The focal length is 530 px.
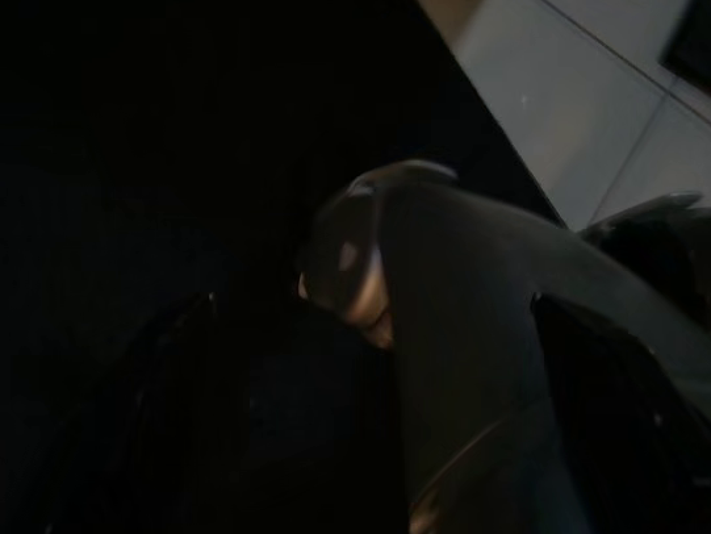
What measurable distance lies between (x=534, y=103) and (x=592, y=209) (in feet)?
0.532

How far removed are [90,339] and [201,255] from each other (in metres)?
0.146

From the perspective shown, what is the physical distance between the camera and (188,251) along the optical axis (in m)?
0.559

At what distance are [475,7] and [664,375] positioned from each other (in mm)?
608

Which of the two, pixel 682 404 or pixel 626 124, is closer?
pixel 682 404

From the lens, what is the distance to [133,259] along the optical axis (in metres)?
0.548

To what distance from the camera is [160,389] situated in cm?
8.0

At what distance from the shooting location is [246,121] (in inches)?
21.90

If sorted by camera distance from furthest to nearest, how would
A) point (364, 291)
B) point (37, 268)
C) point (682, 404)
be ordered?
point (37, 268), point (364, 291), point (682, 404)

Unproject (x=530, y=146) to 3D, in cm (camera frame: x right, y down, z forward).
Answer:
(21.4, -14.7, 64.5)

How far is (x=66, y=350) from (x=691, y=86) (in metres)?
0.821

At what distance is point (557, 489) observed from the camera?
0.092 m

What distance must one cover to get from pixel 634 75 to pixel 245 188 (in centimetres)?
50.6

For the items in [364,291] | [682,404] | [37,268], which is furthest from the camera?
[37,268]

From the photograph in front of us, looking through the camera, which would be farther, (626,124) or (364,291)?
(626,124)

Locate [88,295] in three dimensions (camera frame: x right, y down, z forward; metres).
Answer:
(-0.280, 0.030, 0.540)

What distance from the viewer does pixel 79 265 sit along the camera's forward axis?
53.1 centimetres

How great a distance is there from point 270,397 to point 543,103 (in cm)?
47.8

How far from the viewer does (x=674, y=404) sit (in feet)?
0.249

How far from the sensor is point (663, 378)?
0.080m

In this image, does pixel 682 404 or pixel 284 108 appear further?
pixel 284 108

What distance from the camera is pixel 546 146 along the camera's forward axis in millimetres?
653

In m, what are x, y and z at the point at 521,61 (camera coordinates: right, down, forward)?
(0.197, -0.244, 0.621)
